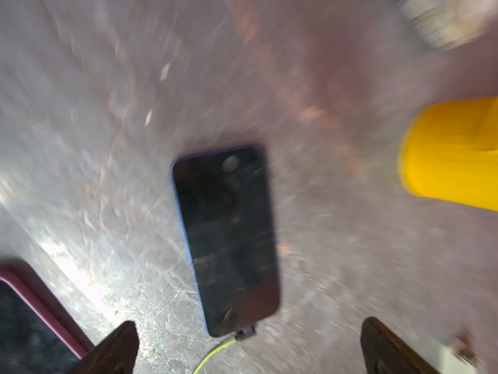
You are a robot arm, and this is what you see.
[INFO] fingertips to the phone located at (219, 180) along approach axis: 0.09 m.
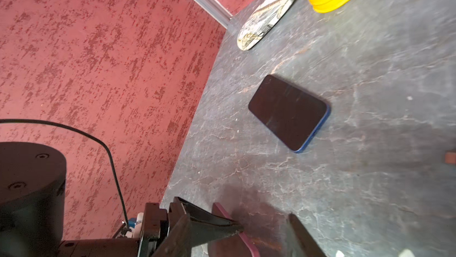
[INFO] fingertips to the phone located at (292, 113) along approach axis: 0.17 m.
